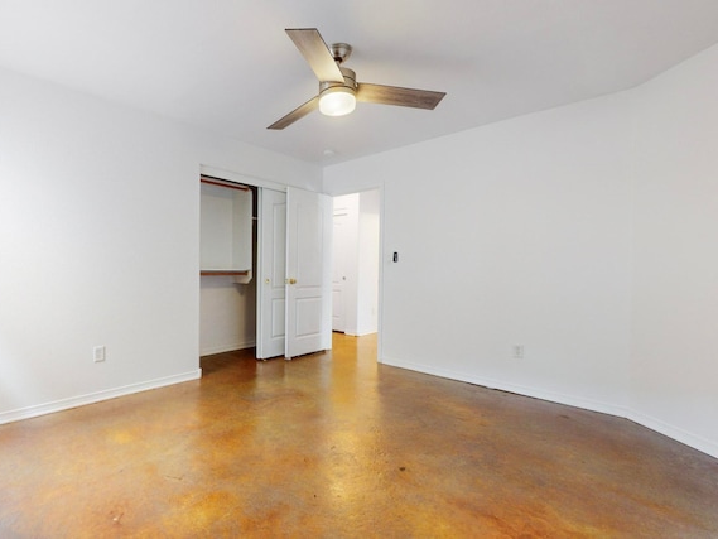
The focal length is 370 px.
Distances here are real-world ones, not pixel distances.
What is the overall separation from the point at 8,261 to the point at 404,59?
3143mm

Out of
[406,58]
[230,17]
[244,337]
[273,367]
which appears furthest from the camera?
[244,337]

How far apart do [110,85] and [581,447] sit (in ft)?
14.0

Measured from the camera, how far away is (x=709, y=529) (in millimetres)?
1651

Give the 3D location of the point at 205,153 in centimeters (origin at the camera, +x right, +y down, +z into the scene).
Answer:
(-157, -118, 371)

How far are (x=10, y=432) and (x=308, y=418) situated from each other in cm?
202

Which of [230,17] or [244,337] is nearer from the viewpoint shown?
[230,17]

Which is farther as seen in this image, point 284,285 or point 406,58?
point 284,285

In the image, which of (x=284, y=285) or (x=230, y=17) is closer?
(x=230, y=17)

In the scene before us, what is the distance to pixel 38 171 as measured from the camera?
2.73 metres

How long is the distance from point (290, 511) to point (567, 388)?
8.30 ft

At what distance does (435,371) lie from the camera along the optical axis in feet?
12.9

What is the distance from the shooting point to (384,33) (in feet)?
7.03

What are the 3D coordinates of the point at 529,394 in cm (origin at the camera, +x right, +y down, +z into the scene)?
(153, 113, 331)

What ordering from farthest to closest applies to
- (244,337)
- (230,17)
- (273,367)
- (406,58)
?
(244,337), (273,367), (406,58), (230,17)

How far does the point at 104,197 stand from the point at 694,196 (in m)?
4.41

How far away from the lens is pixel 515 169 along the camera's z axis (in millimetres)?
3414

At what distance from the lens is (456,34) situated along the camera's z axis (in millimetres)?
2166

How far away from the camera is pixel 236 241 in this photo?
4.94 m

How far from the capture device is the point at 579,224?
3061 mm

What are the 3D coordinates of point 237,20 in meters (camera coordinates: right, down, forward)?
(-0.68, -1.40, 2.05)

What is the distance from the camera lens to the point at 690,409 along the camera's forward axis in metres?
2.43

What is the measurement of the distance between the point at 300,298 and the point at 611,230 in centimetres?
332
